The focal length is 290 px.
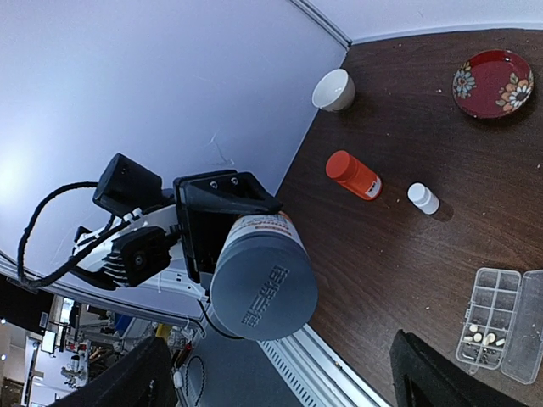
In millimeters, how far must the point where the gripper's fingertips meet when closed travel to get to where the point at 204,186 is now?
156

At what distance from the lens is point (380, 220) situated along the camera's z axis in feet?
1.622

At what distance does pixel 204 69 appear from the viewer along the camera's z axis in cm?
66.1

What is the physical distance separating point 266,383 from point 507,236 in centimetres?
54.0

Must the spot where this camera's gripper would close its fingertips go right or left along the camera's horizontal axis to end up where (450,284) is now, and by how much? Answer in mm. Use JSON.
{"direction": "right", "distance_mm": 249}

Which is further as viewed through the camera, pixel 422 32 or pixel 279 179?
pixel 279 179

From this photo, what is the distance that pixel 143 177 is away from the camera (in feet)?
0.939

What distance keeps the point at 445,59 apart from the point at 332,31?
0.416 meters

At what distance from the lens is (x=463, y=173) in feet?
1.280

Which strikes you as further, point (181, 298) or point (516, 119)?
point (181, 298)

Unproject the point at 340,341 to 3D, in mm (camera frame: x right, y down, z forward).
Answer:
(114, 246, 458)

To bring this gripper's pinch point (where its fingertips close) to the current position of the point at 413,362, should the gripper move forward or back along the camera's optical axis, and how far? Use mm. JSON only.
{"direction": "back", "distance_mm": 20}

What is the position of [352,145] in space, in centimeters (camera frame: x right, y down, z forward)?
(17.2, -12.5, 62.2)

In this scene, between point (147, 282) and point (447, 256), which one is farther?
point (147, 282)

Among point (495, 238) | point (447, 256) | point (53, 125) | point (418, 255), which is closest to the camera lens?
point (495, 238)

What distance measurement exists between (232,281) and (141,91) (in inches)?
25.25

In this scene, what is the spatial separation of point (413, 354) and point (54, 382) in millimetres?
4371

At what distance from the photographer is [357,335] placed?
43.7cm

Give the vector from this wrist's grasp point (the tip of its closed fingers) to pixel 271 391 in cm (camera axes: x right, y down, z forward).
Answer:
(-1.1, 35.1, 43.0)

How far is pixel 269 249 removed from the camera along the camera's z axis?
0.123 meters

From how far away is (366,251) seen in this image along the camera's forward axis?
493mm

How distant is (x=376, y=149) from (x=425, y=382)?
1.793 ft

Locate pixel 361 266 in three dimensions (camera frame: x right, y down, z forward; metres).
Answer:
(0.152, 0.117, 0.491)

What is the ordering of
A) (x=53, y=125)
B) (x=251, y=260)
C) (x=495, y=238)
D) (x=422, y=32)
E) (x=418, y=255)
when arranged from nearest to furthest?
1. (x=251, y=260)
2. (x=495, y=238)
3. (x=418, y=255)
4. (x=53, y=125)
5. (x=422, y=32)

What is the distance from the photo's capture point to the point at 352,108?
0.664 meters

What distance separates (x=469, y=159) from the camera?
387mm

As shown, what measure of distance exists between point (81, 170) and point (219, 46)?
0.466m
